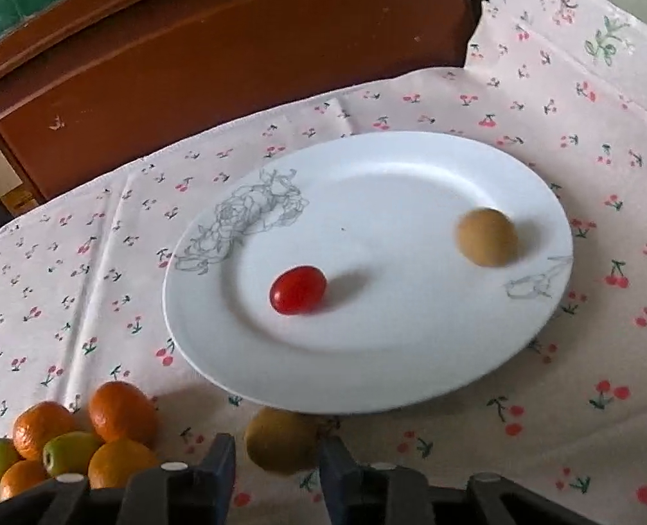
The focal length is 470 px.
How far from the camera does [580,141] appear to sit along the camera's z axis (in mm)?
265

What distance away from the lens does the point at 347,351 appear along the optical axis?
19.8 cm

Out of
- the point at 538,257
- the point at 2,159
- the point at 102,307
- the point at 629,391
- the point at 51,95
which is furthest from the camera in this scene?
the point at 2,159

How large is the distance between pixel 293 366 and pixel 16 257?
0.312 meters

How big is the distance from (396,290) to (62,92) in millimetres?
331

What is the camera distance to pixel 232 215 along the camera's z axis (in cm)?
28.1

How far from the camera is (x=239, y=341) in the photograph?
0.211 m

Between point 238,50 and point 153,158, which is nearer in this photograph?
point 238,50

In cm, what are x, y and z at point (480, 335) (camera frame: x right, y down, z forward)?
(6.3, 2.8, 18.2)

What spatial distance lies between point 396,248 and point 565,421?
120 millimetres

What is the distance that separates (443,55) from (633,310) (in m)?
0.282

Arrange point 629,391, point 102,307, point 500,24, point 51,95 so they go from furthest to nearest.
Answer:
1. point 51,95
2. point 500,24
3. point 102,307
4. point 629,391

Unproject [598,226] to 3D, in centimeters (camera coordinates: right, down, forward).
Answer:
(14.5, -2.3, 22.2)

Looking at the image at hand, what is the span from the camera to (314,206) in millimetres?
280

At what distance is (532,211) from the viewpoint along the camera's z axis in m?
0.222

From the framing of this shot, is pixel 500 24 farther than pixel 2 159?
No

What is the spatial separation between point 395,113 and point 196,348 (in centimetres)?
23.4

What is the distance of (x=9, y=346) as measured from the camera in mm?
276

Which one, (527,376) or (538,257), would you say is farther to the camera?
(538,257)

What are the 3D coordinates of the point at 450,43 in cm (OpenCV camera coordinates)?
(11.1, -19.0, 37.2)

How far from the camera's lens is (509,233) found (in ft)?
0.690

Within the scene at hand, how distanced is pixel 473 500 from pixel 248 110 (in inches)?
14.73

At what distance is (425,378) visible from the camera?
17.3 centimetres
